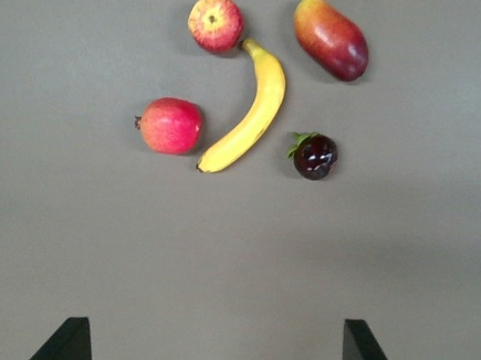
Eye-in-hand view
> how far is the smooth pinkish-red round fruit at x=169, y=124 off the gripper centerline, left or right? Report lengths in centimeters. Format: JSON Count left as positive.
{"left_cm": 8.4}
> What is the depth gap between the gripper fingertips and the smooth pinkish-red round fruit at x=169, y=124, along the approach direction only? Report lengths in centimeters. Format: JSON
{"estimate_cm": 39.2}
